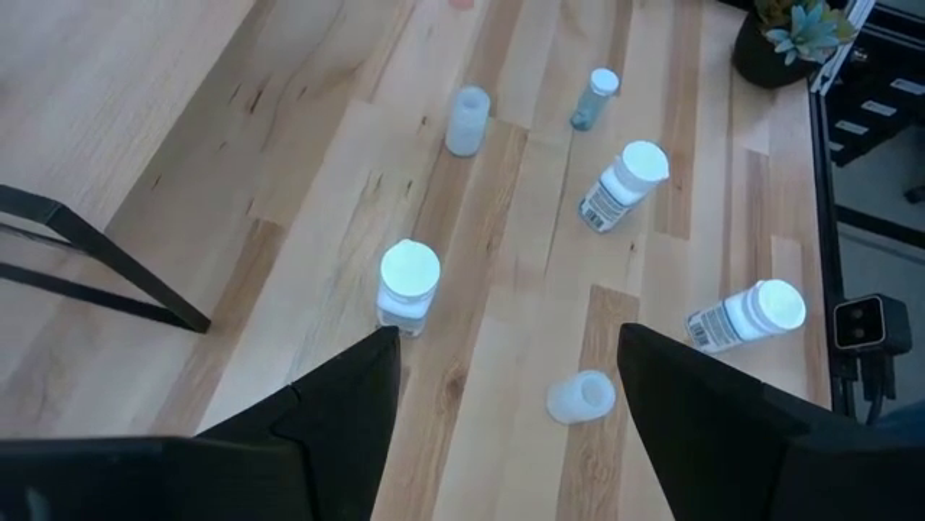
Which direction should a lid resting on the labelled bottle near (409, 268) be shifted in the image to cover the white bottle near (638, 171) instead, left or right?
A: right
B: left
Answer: A
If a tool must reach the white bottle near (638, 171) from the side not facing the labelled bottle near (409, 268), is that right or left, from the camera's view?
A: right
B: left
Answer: A
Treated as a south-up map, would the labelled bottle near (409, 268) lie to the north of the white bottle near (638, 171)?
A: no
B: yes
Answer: B
